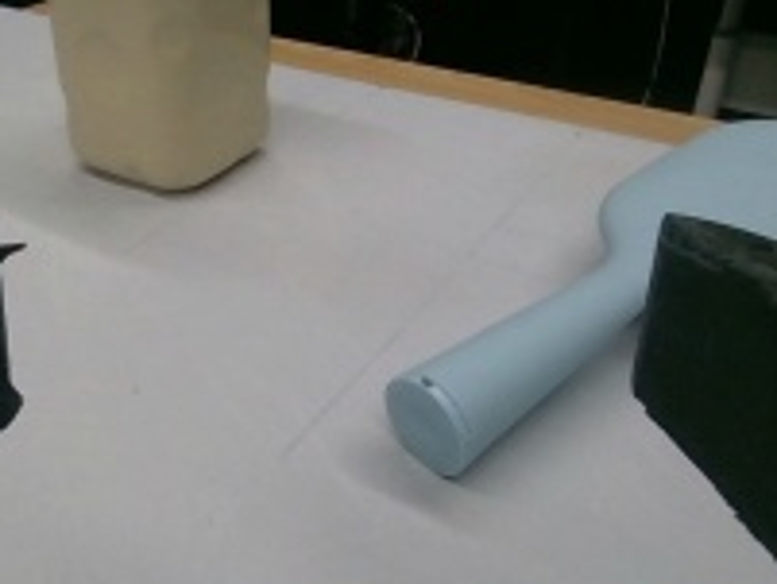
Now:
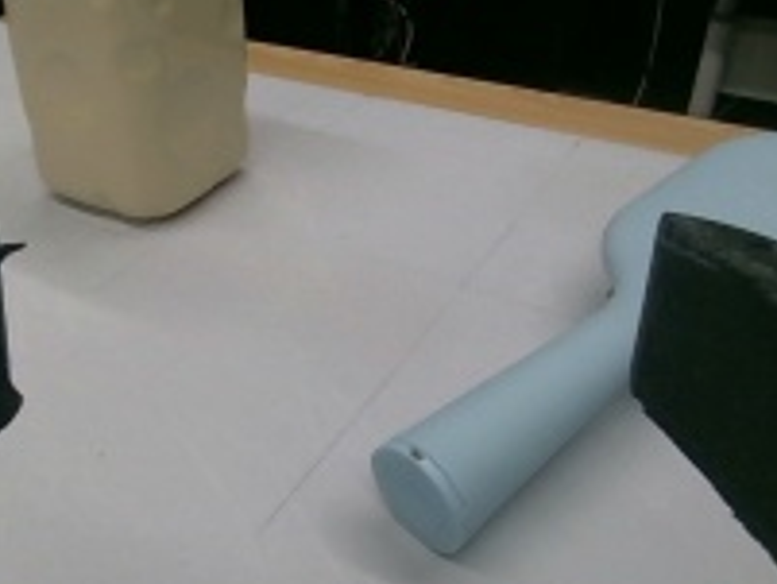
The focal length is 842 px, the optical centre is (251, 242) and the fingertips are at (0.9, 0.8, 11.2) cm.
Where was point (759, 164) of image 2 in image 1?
[742, 151]
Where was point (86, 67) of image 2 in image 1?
[124, 43]
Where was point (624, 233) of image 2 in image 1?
[619, 208]
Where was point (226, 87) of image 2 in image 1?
[251, 68]
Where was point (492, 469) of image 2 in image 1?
[495, 402]
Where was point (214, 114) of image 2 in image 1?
[240, 93]
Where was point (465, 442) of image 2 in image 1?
[471, 377]
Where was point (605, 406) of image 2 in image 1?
[598, 354]
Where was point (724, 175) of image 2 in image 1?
[710, 161]
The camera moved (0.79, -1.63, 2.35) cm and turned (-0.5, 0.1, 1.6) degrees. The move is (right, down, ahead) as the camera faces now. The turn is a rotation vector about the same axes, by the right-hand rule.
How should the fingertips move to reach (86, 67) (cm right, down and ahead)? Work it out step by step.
In image 1: (124, 43)
Lens distortion: small
Corrected for the turn = (124, 43) rotated by (0.5, -0.1, -1.6) degrees = (117, 39)
Parallax in x = 117 − 86 = 31 px
Pixels from centre = 117 − 251 = -134 px
Depth = (focal length × move right − pixels from centre × move ahead) / parallax = (842 × 0.79 − (-134) × 2.35) / 31 = (665.18 − (-314.9)) / 31 = 980.08 / 31 = 31.6 cm
Right of the camera = (x − centre x) × depth / focal length = (86 − 251) × 31.6 / 842 = -6.2 cm
Down from the camera = (y − centre y) × depth / focal length = (67 − 242) × 31.6 / 842 = -6.6 cm
Offset = (right, down, depth) − fingertips = (-6.2, -6.6, 31.6) − (0.9, 0.8, 11.2) = (-7.1, -7.4, 20.4) cm
Would closing now pinch that exact spot? no
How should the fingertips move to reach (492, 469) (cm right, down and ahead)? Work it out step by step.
In image 1: (495, 402)
Lens distortion: small
Corrected for the turn = (495, 402) rotated by (0.5, -0.1, -1.6) degrees = (497, 387)
Parallax in y = 387 − 469 = -82 px
Pixels from centre = 387 − 242 = 145 px
Depth = (focal length × move down − pixels from centre × move ahead) / parallax = (842 × (-1.63) − 145 × 2.35) / (-82) = (-1372.46 − 340.75) / (-82) = -1713.21 / (-82) = 20.9 cm
Right of the camera = (x − centre x) × depth / focal length = (492 − 251) × 20.9 / 842 = 6.0 cm
Down from the camera = (y − centre y) × depth / focal length = (469 − 242) × 20.9 / 842 = 5.6 cm
Offset = (right, down, depth) − fingertips = (6.0, 5.6, 20.9) − (0.9, 0.8, 11.2) = (5.1, 4.8, 9.7) cm
Would closing now pinch that exact spot? no
